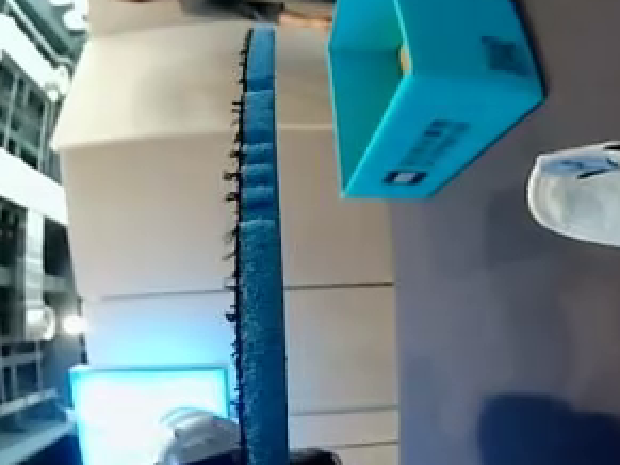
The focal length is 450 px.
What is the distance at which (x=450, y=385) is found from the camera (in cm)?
62.0

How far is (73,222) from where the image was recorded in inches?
67.97

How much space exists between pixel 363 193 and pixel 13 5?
6.105 metres

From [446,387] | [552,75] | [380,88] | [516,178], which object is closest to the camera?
[552,75]

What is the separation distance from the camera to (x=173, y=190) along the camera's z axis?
174.4 centimetres

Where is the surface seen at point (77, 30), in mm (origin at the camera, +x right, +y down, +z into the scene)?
(-3130, -3019, 5306)

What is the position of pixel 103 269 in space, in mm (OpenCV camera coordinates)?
(-894, 137, 1804)

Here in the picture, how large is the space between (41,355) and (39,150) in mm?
3159

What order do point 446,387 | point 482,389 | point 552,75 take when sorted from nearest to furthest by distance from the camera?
point 552,75 < point 482,389 < point 446,387

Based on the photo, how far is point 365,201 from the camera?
6.126 feet

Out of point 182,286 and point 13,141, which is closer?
point 182,286

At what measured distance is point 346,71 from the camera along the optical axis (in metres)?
0.768

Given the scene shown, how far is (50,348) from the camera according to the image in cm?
597.4

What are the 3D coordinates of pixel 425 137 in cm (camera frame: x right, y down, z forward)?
(13.0, -11.1, 49.5)

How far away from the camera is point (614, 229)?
156 millimetres

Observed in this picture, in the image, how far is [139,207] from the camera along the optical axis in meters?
1.746

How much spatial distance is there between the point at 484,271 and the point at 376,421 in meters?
1.540

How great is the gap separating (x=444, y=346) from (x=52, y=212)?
6.293 m

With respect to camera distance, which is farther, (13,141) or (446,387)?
(13,141)

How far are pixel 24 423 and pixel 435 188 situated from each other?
6.988 metres

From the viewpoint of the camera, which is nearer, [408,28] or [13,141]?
[408,28]

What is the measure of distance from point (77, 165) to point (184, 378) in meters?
0.966

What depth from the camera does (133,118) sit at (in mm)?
1674
